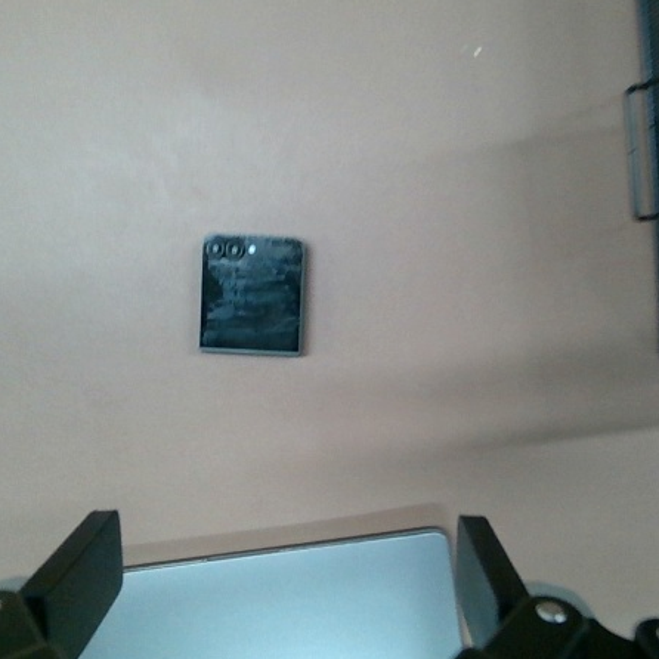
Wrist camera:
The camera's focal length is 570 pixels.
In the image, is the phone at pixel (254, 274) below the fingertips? no
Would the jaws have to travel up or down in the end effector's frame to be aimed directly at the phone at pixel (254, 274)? up
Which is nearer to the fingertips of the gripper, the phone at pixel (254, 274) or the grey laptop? phone
